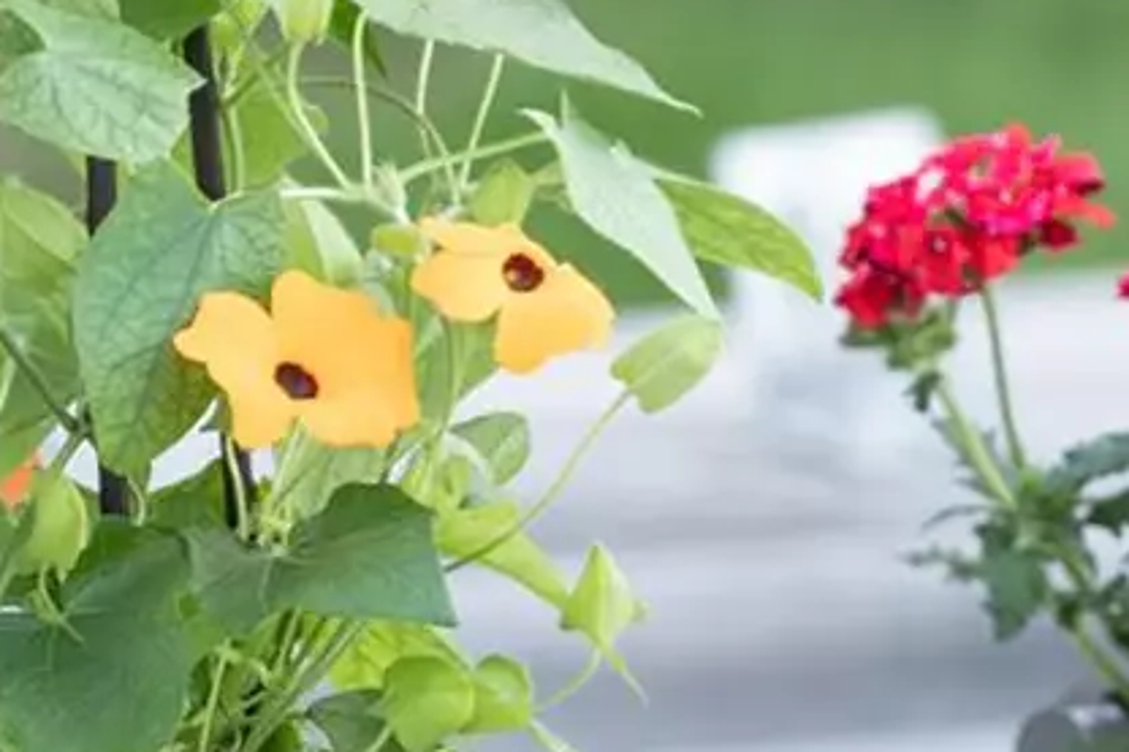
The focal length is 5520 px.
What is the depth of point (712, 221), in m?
1.294
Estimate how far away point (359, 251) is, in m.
1.260
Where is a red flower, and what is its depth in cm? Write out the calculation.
Location: (964, 223)
Endpoints: (837, 291), (1092, 158)
Size in the image = sqrt((1092 - 837)^2 + (291 - 158)^2) = 288 px
Actual size ≈ 9.0 cm
Distance = focal length * actual size / size in the image = 5520 * 9.0 / 288 = 172.5 cm
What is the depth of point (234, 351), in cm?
119.8
